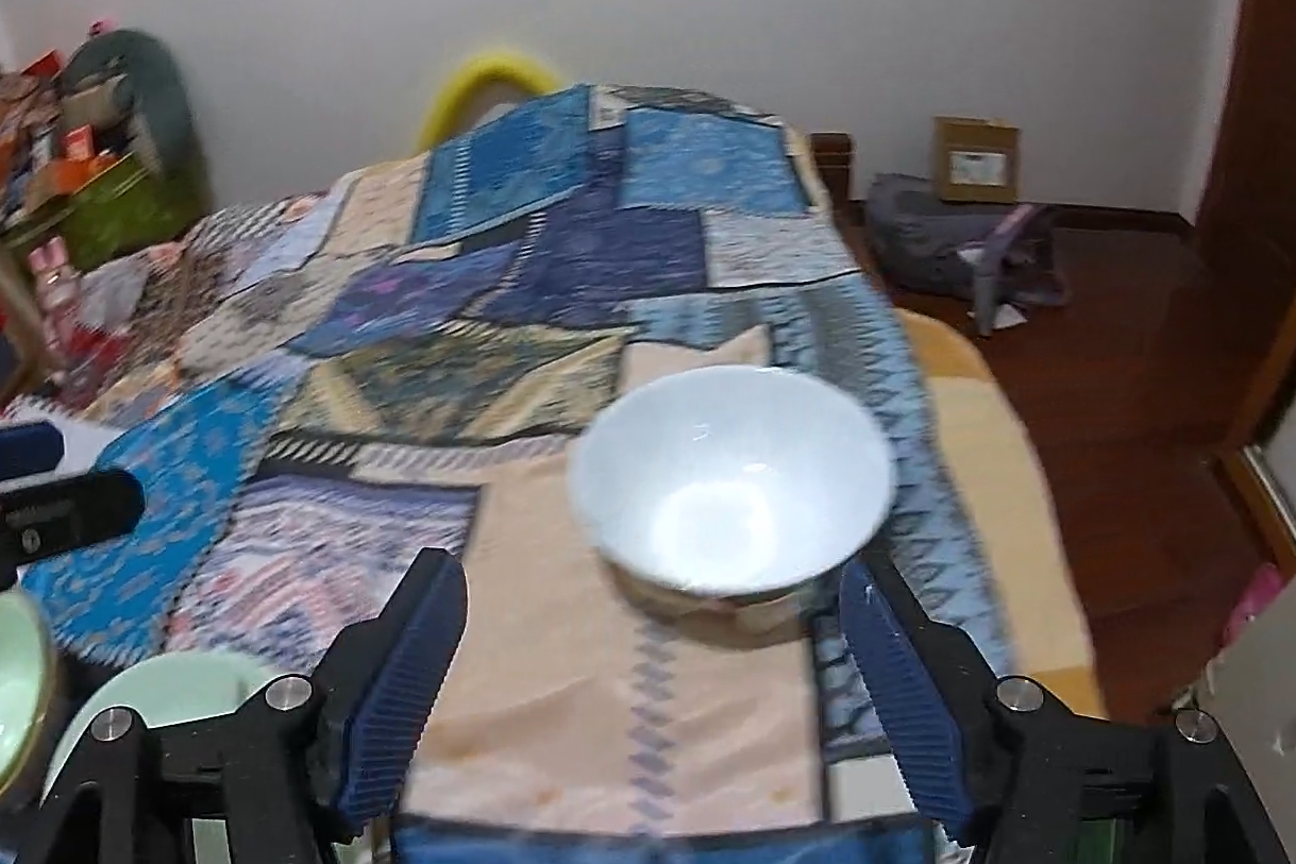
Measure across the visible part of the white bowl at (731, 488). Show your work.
Actual size ≈ 14.4 cm
Edge pixels: (566, 481), (896, 481)
Size in pixels = 896 - 566 = 330 px
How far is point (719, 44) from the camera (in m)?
1.359
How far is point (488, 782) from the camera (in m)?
0.222
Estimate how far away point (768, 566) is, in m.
0.291
